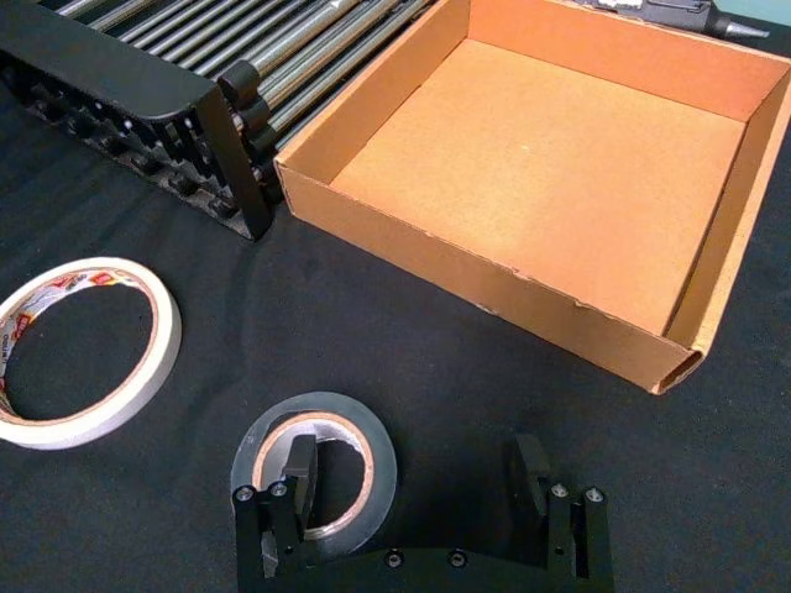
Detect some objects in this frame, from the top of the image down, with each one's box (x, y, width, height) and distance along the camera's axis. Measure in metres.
brown cardboard box: [277, 0, 514, 393], 0.265 m
black metal roller rack: [0, 0, 431, 240], 0.182 m
white masking tape roll: [0, 257, 182, 193], 0.235 m
gray tape roll: [230, 392, 167, 171], 0.189 m

